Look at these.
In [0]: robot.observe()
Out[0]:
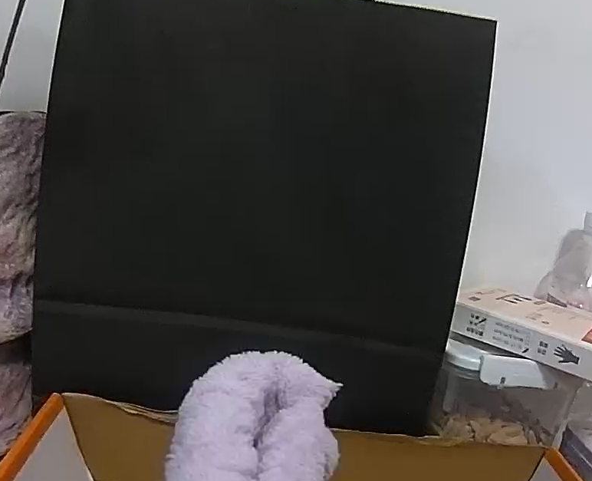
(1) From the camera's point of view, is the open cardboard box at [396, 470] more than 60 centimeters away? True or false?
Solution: false
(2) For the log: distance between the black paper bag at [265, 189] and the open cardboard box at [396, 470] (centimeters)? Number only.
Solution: 19.0
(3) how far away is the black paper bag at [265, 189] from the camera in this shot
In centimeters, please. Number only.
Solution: 32.0
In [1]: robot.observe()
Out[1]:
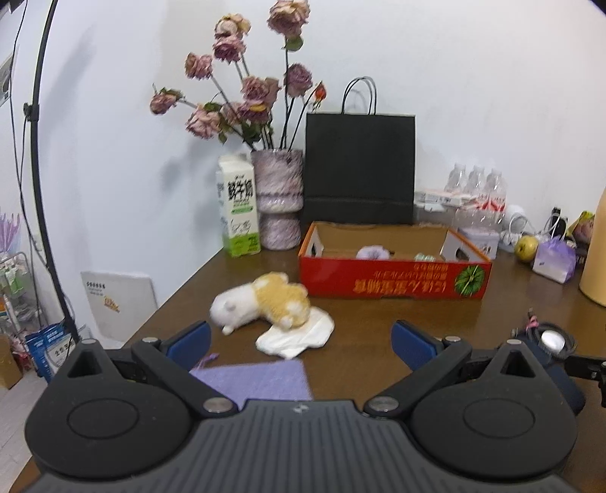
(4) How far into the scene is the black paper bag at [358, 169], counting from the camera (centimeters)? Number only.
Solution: 60.4
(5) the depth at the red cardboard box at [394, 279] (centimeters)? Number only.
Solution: 42.4
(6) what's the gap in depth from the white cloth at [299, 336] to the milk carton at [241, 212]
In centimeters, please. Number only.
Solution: 28.6
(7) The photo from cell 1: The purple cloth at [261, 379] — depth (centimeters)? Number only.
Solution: 27.5
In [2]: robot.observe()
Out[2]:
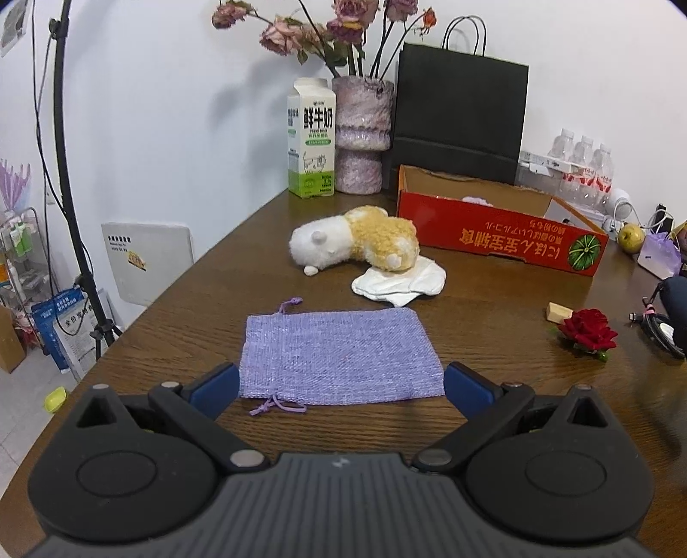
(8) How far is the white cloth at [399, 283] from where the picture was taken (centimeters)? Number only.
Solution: 30.1
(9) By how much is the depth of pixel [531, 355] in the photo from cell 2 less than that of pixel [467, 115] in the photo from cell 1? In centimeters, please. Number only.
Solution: 37.6
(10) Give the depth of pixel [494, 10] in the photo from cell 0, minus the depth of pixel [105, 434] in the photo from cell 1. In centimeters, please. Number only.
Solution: 37.4
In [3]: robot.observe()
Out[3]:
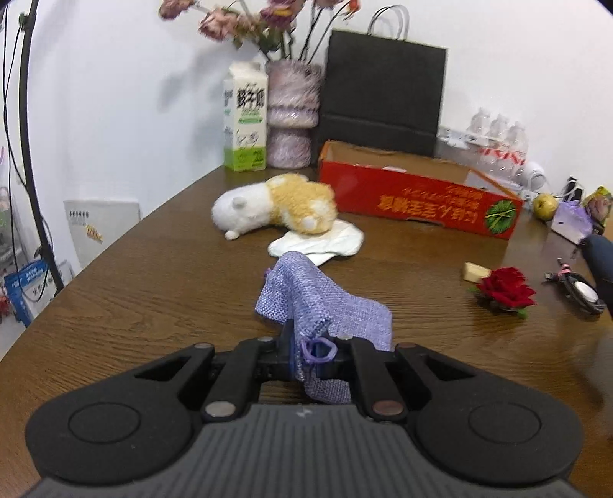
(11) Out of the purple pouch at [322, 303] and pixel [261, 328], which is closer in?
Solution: purple pouch at [322, 303]
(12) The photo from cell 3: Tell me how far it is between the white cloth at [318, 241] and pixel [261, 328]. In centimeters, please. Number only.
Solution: 11.8
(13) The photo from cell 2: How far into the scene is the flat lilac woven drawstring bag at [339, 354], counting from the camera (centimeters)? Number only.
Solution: 22.7
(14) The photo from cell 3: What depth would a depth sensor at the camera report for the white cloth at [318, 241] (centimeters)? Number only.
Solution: 28.3
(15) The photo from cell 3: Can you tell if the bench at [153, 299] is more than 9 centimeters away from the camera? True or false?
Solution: true
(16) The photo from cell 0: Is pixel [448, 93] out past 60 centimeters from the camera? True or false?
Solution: false
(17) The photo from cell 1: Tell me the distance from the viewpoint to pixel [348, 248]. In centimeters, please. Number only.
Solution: 65.1
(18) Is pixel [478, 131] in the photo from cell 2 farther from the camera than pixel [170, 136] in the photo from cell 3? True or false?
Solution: false
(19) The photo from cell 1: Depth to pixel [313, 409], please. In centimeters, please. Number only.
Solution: 5.8
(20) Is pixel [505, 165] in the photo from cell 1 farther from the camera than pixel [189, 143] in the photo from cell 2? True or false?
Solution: false
